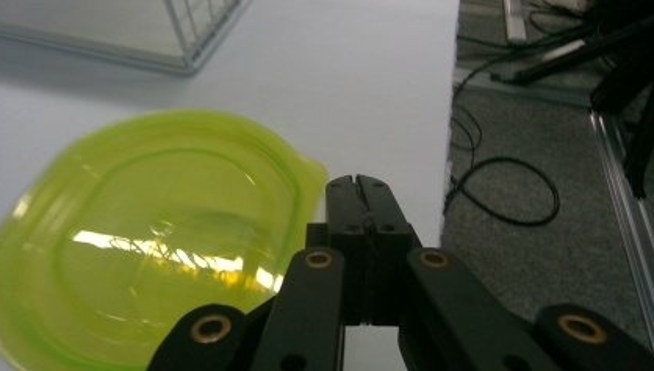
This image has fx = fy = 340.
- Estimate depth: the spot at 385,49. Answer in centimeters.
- Somewhere near 27.9 cm.
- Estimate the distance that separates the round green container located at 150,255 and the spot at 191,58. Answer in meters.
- Somewhere around 0.154 m.
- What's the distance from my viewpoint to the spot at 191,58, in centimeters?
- It's roughly 24.8 cm from the lens.
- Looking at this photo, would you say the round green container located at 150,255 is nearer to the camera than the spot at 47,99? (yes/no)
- Yes.
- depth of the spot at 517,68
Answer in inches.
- 50.1 in from the camera.
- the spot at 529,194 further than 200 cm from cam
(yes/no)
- No.
